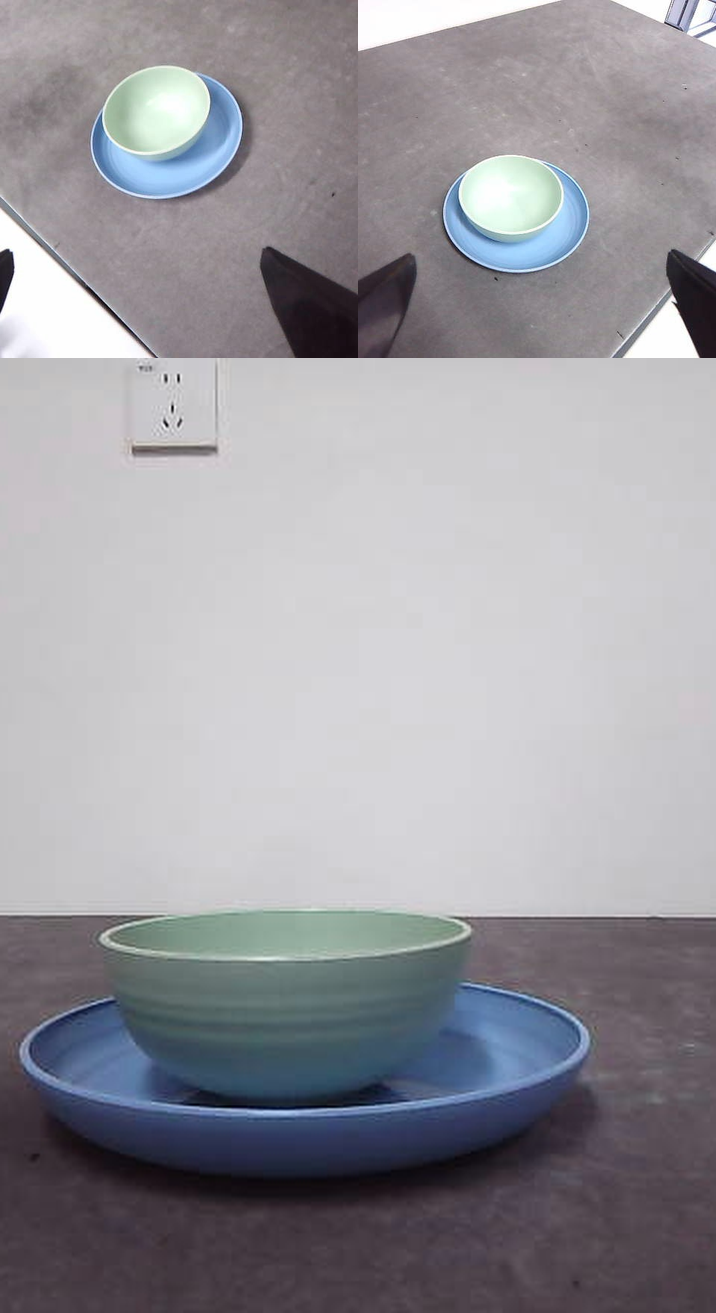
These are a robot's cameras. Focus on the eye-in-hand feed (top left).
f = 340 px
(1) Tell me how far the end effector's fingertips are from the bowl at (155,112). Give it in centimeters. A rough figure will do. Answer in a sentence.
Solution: The bowl at (155,112) is located 37 cm from the end effector's fingertips.
